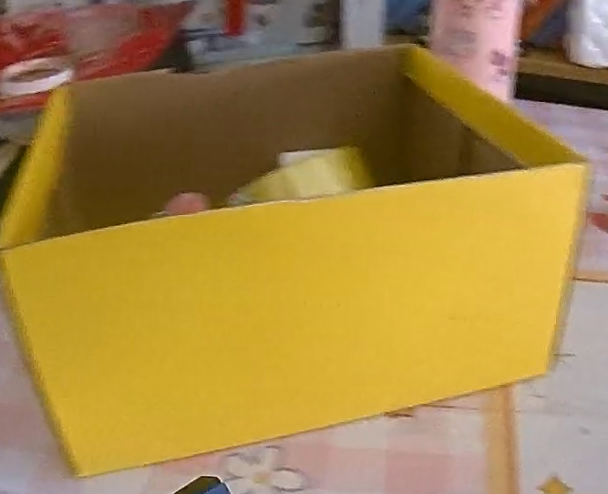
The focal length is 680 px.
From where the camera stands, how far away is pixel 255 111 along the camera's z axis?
1.455 feet

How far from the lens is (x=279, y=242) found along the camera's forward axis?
251 mm

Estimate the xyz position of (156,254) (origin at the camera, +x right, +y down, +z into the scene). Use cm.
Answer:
(-5.3, 0.2, 24.2)

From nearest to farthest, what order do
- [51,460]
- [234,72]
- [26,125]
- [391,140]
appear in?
[51,460]
[234,72]
[391,140]
[26,125]

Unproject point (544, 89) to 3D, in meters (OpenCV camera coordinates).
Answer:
(0.273, -0.188, 0.743)

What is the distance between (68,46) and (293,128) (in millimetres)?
419

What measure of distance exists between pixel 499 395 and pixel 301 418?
0.326 feet

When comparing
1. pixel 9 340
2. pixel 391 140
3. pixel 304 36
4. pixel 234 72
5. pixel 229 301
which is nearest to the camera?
pixel 229 301

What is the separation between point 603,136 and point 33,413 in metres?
0.567

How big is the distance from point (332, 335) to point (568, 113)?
51.7cm

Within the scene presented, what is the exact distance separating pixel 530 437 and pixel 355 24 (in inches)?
22.23

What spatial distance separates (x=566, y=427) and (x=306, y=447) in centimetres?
12.3

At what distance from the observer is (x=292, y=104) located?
447mm

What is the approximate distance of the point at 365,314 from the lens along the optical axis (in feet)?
0.912

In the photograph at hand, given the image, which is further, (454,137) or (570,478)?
(454,137)

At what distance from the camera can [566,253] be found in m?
0.289

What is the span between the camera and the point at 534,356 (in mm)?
319

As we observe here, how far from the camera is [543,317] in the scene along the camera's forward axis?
306 millimetres

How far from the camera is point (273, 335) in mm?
273

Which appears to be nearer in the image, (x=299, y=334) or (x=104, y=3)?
(x=299, y=334)

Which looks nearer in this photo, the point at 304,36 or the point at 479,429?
the point at 479,429

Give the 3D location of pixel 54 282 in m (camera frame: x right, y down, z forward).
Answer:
(-0.092, 0.011, 0.237)

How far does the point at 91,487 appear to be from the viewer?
0.282 m
